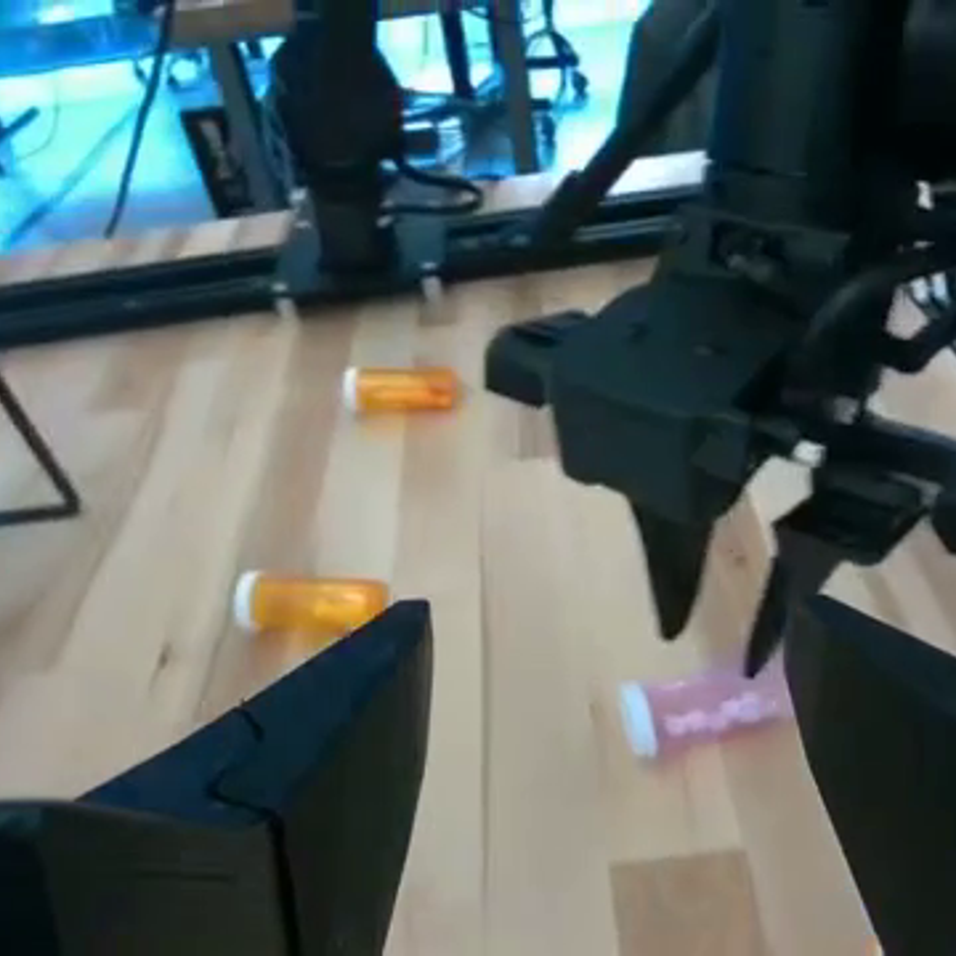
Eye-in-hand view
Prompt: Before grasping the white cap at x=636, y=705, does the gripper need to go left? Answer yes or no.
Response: no

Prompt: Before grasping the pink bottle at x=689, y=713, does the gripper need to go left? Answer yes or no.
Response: no

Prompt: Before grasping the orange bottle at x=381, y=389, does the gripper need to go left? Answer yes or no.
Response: yes

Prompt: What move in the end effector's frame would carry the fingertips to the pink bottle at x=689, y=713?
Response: right 0.051 m; down 0.142 m; forward 0.189 m

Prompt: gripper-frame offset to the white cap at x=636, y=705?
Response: right 0.031 m; down 0.143 m; forward 0.195 m

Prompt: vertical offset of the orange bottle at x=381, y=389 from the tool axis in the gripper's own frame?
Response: down 0.064 m

